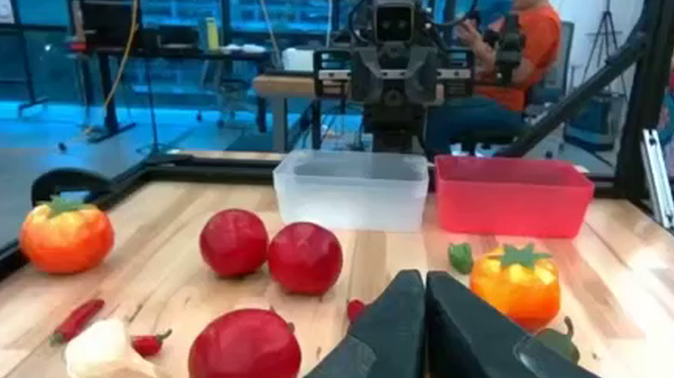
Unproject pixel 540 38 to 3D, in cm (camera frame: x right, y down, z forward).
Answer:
(88.6, -65.5, 214.3)

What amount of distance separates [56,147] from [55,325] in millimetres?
4089

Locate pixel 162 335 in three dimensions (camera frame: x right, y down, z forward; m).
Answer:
(-0.132, 0.112, 0.391)

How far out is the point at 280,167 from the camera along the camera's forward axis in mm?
631

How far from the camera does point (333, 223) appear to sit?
61.1 cm

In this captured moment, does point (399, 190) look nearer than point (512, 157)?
Yes

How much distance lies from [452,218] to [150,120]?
399.0cm

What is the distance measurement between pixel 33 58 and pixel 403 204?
445.6 centimetres

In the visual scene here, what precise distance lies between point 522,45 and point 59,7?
11.466 feet

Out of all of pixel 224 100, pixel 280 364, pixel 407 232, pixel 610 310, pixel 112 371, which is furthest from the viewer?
pixel 224 100

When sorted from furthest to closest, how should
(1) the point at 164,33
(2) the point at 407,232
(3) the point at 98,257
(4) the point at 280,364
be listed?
(1) the point at 164,33 > (2) the point at 407,232 > (3) the point at 98,257 > (4) the point at 280,364

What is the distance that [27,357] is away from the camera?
1.245 ft

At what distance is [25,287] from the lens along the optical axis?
47.7 cm

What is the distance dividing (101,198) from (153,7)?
141.09 inches

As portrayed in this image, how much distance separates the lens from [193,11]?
3.88 m

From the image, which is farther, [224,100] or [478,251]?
[224,100]

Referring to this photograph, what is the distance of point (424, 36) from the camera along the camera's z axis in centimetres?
58.0

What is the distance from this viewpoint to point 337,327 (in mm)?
413

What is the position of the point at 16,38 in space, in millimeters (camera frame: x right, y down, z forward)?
(-2456, -1158, 4106)

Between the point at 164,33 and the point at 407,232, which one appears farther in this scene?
the point at 164,33

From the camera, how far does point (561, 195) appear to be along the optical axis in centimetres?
56.7

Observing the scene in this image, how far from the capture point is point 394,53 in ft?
1.85

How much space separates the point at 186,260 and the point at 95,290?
0.09 meters
